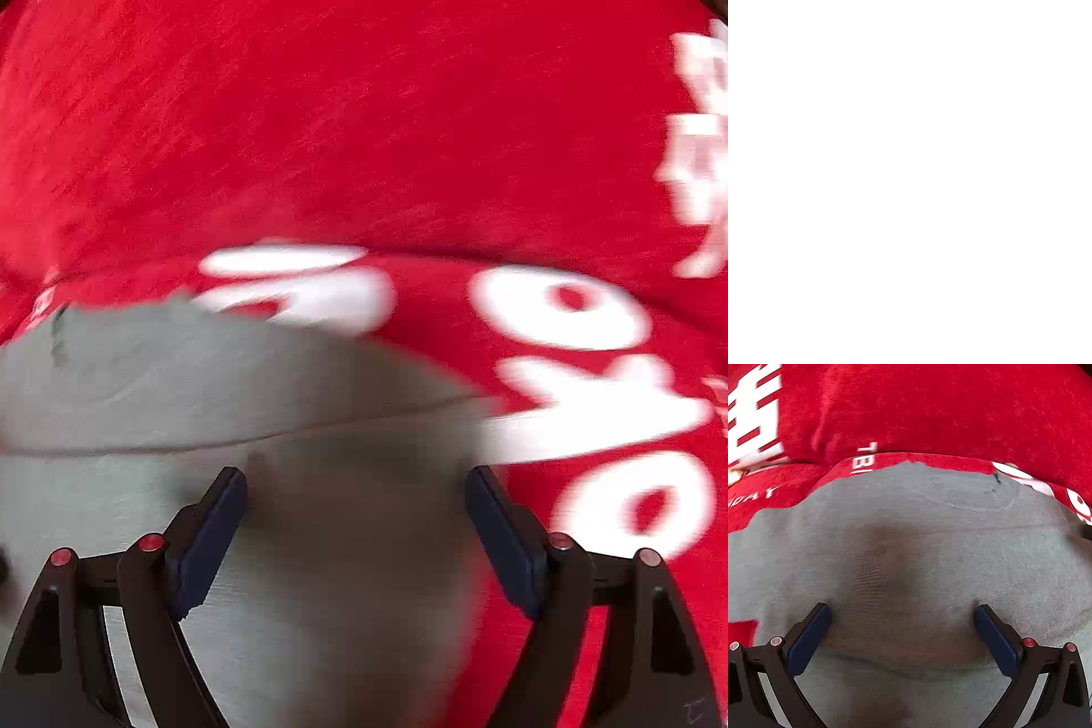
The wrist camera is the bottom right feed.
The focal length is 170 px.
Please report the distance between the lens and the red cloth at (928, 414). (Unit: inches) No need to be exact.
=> 7in
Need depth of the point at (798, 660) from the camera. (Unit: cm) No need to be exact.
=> 6cm
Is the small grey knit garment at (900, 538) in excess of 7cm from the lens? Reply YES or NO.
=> YES
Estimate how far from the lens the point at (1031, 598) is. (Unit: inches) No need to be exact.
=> 5in
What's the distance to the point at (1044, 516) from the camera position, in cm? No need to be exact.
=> 18cm
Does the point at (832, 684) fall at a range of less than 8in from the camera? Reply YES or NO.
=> YES
